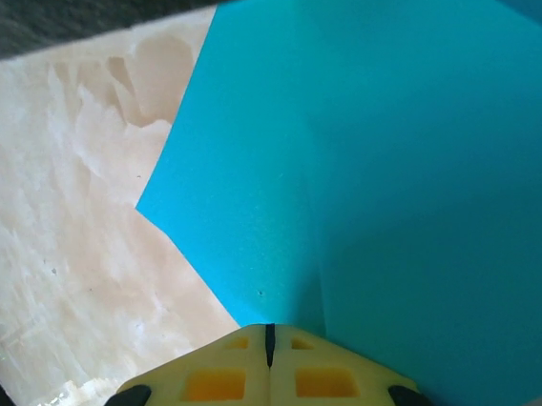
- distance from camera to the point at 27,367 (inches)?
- 10.3 in
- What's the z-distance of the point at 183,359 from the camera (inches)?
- 2.9 in
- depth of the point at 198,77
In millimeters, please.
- 97 mm
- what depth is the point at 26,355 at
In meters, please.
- 0.256 m
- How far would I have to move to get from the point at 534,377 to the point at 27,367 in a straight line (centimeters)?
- 30.4 cm
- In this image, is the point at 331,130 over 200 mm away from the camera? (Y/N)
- N
